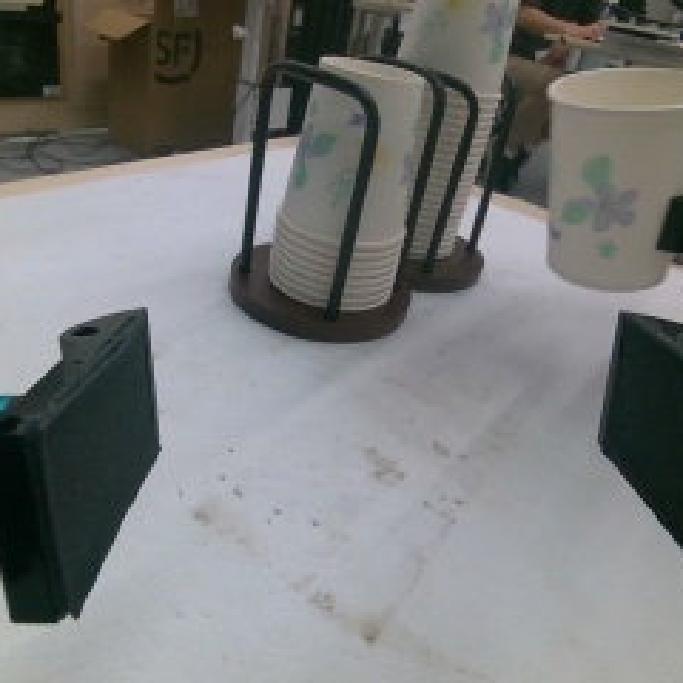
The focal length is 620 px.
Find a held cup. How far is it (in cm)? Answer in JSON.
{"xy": [633, 177], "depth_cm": 24.4}
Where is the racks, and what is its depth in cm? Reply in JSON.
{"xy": [365, 152], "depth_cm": 27.9}
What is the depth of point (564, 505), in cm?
25.1
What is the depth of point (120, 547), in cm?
19.8
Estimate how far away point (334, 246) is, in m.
0.314
